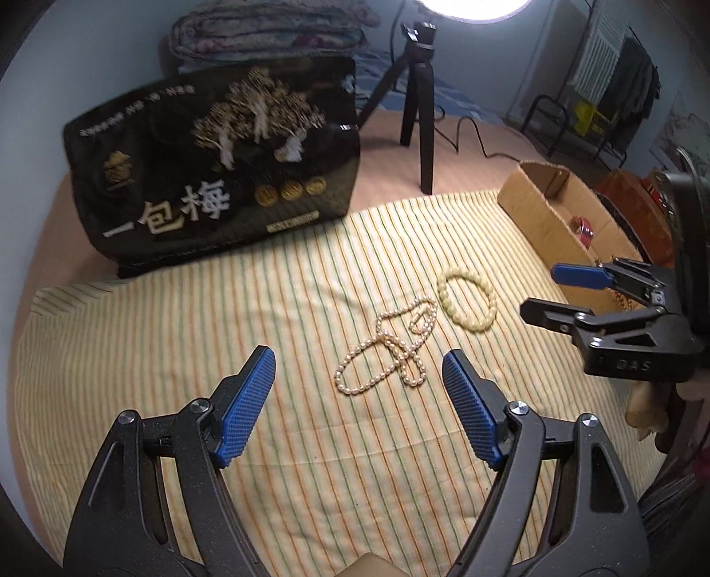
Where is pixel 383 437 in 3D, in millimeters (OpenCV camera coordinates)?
(18, 101, 155)

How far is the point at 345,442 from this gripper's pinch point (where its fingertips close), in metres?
0.070

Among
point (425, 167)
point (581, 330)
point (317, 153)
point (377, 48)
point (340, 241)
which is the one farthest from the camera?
point (377, 48)

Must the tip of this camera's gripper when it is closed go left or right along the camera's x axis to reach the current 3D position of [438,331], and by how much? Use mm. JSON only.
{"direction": "right", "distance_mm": 64}

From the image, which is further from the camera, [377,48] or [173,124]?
[377,48]

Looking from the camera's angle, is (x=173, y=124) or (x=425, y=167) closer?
(x=173, y=124)

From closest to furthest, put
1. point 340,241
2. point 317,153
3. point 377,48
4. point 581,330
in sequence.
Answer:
point 581,330 < point 317,153 < point 340,241 < point 377,48

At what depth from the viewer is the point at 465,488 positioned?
136 mm

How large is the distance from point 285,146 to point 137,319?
7.05 inches

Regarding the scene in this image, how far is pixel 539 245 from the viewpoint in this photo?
0.262m

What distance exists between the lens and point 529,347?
203mm

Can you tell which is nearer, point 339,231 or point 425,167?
point 339,231

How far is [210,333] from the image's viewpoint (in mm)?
175

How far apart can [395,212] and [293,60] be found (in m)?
0.174

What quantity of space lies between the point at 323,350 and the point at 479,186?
1.004 feet

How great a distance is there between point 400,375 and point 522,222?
0.239 metres

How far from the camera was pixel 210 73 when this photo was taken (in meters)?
0.122

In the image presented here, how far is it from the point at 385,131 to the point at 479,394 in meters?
0.416

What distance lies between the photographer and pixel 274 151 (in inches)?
7.08

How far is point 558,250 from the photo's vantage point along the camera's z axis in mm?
234

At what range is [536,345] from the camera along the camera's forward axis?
20.4cm

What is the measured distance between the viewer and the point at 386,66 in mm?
798

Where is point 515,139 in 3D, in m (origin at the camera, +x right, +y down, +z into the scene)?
(0.380, -0.335, 0.505)

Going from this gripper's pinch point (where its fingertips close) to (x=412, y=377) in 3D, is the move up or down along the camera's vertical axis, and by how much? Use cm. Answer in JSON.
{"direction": "down", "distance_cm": 3.3}

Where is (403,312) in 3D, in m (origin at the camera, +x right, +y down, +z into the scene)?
(0.037, 0.025, 0.208)

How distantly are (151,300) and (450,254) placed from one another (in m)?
0.269

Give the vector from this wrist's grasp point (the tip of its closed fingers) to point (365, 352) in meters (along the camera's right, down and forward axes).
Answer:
(0.007, 0.016, 0.056)
